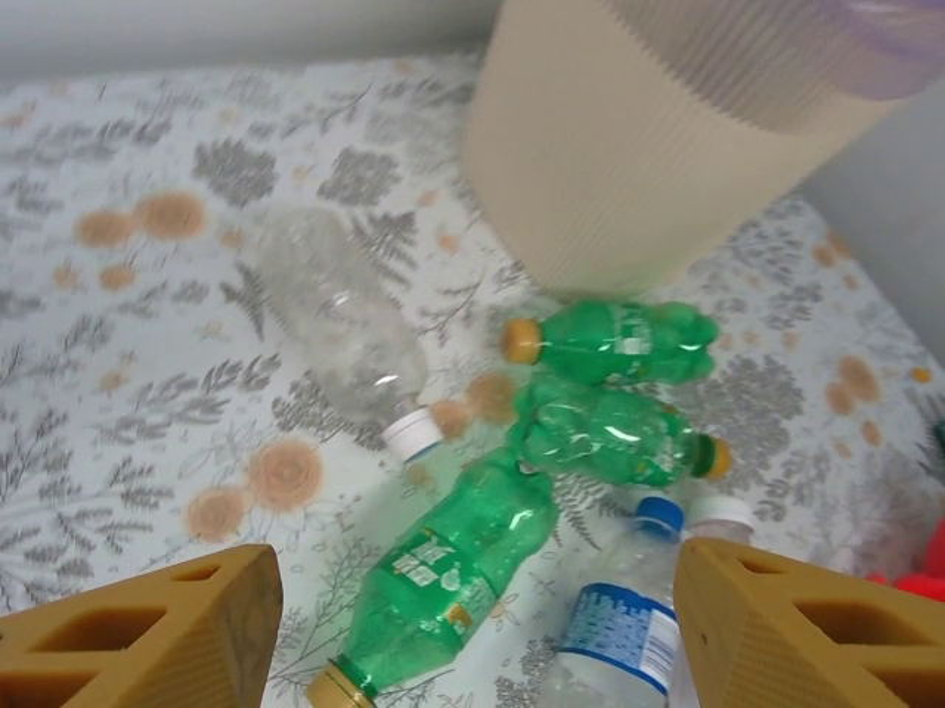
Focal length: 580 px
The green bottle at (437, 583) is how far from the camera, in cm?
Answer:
28
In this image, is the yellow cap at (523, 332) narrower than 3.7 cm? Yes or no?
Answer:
Yes.
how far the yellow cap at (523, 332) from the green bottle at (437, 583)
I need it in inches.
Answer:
7
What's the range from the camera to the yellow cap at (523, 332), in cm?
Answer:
38
